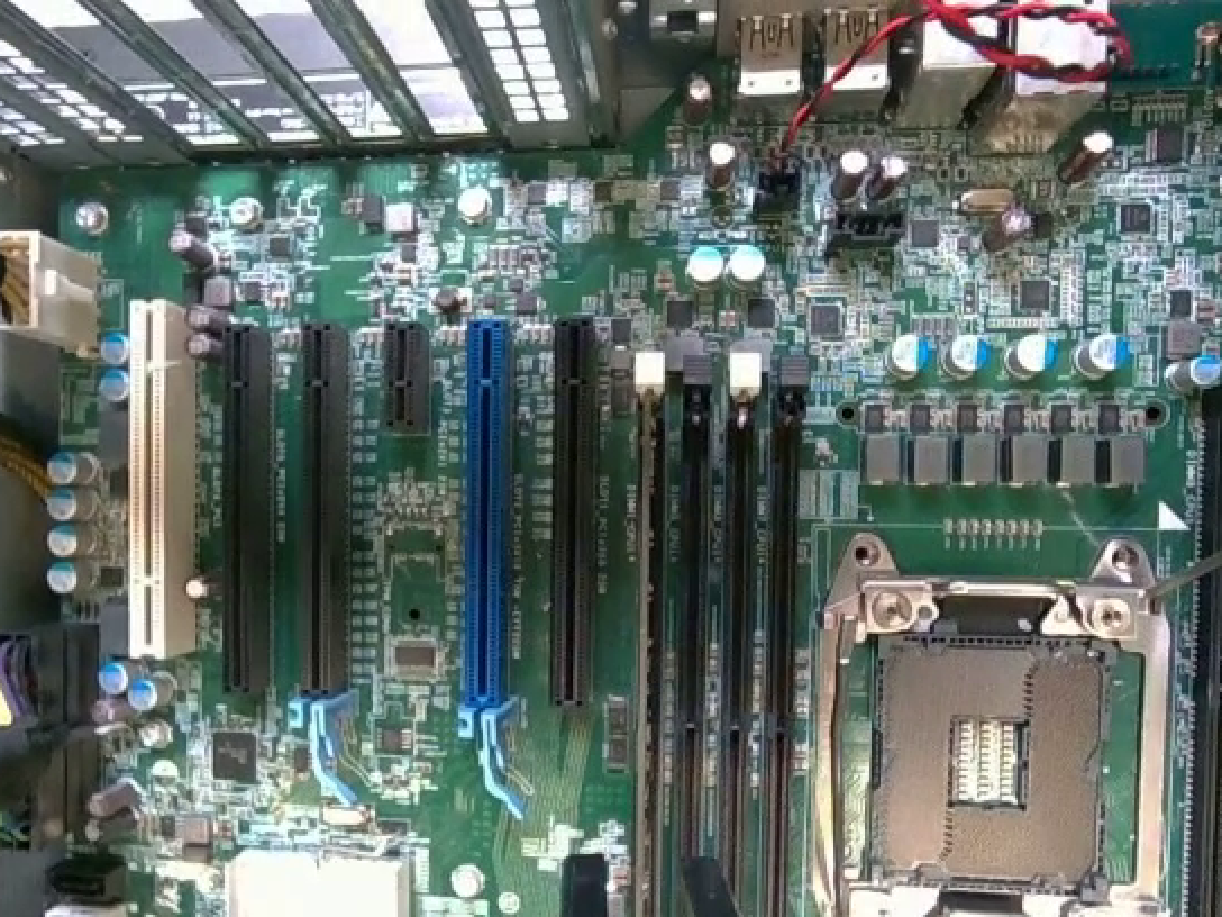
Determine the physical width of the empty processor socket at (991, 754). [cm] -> about 4.9 cm
